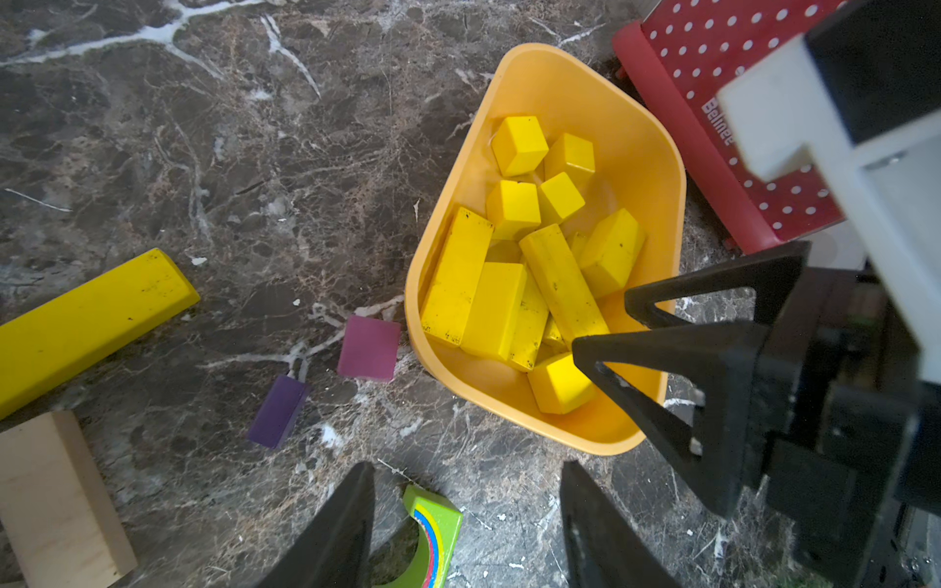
**Compute the up-down displacement of the green block at 439,519 from the gripper's pointing axis in the gripper's frame.
A. up: 9 cm B. down: 9 cm**
B.

**I'm trying to aim at the bowl at 544,84 — tell me the sideways and up/down shift.
A. right: 6 cm, down: 11 cm B. right: 6 cm, up: 11 cm C. left: 6 cm, up: 11 cm D. left: 6 cm, down: 11 cm**
B.

**Is the green block at 439,519 sitting left or right of the fingertips?
A. right B. left**
B.

**Question for the scene: gripper goes 12 cm ahead in its facing direction — is the bowl at 544,84 still beyond it?
A. No B. Yes**
B.

**Distance and direction, both horizontal and vertical, from the gripper's aim to the long yellow bar at 103,319?
A. right: 17 cm, up: 1 cm B. left: 17 cm, up: 1 cm**
B.

